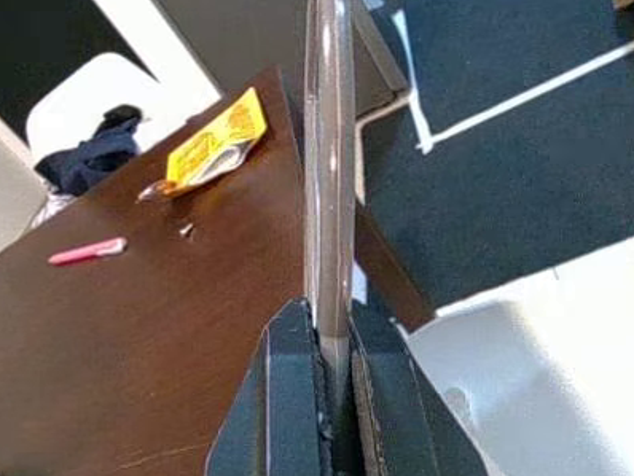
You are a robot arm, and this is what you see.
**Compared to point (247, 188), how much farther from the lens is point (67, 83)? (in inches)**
roughly 26.1 in

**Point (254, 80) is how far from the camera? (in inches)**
roughly 28.5 in

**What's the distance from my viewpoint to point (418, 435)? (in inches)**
roughly 2.9 in

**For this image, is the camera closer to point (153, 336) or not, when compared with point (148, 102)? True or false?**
true

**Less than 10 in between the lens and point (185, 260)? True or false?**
false

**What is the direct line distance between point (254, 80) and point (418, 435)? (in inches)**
roughly 26.9 in

